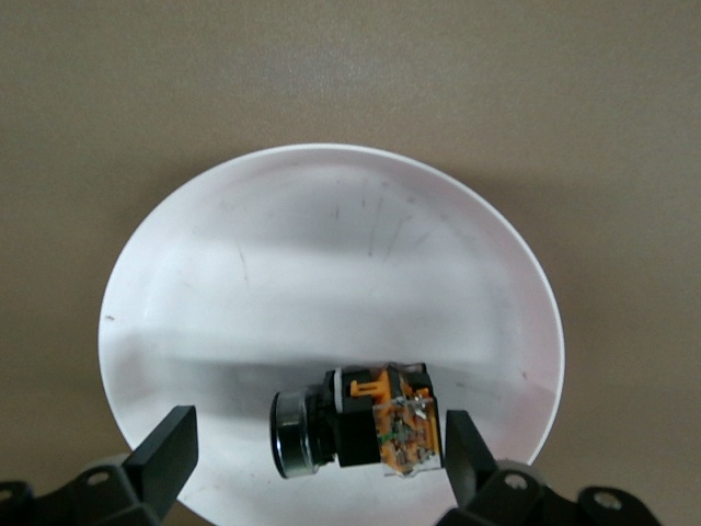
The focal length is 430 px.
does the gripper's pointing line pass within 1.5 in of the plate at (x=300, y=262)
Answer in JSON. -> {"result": false}
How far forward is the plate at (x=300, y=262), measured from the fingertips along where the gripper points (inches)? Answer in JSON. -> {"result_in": 0.5}
